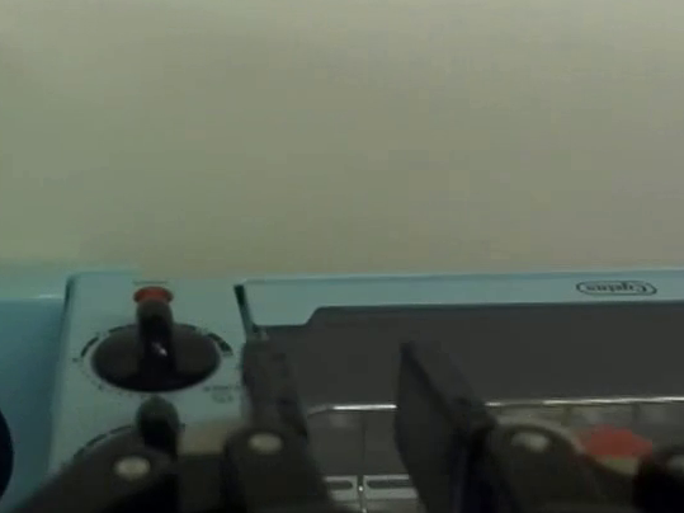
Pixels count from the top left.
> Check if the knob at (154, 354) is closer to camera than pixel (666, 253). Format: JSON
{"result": true}
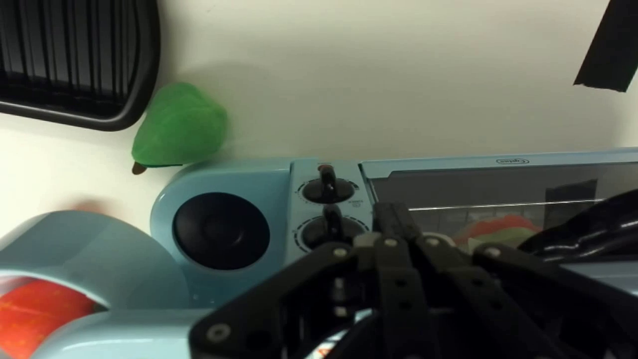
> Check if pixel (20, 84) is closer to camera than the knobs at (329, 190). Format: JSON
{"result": false}
